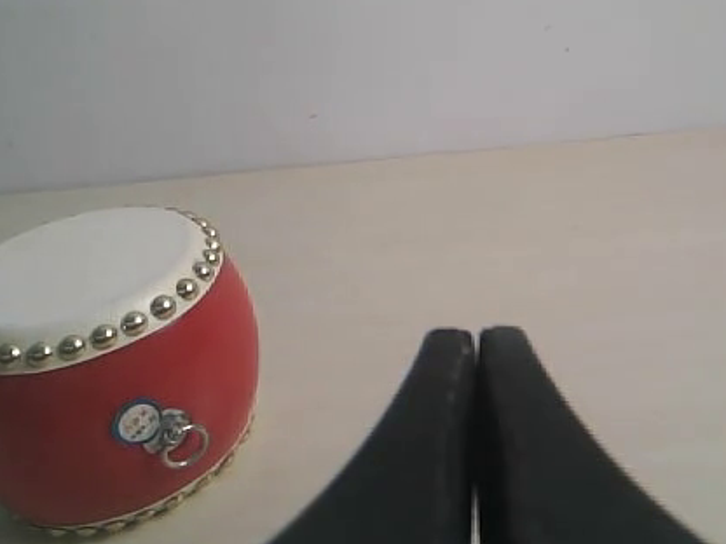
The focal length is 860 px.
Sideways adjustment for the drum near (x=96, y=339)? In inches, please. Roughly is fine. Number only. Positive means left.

+6

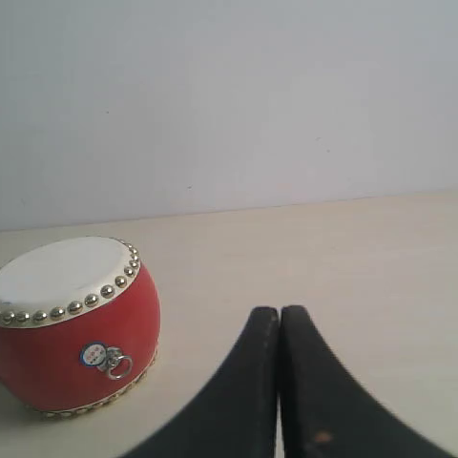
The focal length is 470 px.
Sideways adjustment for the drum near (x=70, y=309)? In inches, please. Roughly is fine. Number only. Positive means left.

+6

